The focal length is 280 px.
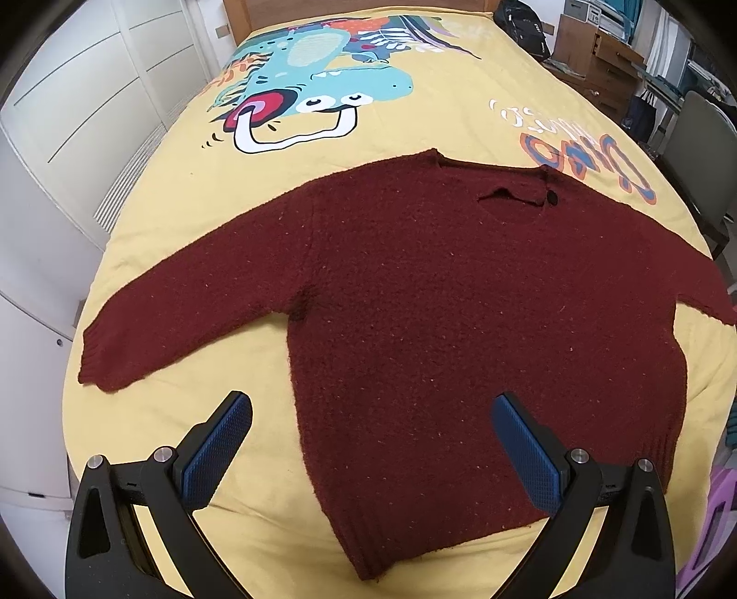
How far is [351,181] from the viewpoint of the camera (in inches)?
12.94

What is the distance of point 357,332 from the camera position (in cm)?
26.3

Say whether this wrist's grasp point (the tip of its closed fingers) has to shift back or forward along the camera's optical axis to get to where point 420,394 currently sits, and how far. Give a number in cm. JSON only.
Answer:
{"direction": "forward", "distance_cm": 10.8}

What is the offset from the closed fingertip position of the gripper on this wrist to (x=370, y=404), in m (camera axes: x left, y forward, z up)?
(0.000, 0.108, -0.047)

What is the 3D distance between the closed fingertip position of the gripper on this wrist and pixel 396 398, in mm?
118

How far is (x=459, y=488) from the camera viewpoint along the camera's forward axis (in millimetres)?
203

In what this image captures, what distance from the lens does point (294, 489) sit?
0.728ft

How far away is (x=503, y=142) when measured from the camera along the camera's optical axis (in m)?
0.378

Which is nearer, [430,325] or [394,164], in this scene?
[430,325]

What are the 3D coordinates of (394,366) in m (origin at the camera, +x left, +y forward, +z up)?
(-0.022, 0.249, -0.049)

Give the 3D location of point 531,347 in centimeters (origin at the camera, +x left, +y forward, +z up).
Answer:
(-15.7, 24.4, -3.5)

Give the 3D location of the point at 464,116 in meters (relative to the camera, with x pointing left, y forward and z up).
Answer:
(-0.176, 0.419, 0.364)

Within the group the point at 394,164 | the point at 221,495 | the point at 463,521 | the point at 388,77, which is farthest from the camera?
the point at 388,77

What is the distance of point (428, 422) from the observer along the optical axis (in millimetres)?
229

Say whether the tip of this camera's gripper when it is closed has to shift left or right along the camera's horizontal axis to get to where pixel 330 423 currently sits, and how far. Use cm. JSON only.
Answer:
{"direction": "left", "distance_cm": 3.4}

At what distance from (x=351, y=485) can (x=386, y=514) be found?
41mm

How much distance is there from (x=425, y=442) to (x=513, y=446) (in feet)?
0.494

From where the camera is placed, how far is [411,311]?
0.267m

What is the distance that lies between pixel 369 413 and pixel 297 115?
0.548 metres

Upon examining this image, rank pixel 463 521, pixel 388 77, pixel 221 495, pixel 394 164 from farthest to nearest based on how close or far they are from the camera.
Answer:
1. pixel 388 77
2. pixel 394 164
3. pixel 221 495
4. pixel 463 521

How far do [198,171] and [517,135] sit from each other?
1.961 feet

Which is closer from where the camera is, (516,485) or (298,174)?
(516,485)

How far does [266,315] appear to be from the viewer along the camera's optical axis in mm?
286

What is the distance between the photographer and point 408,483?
0.210 metres

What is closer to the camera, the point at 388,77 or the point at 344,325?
the point at 344,325

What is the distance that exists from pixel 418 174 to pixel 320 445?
1.067 feet

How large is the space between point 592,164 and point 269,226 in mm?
566
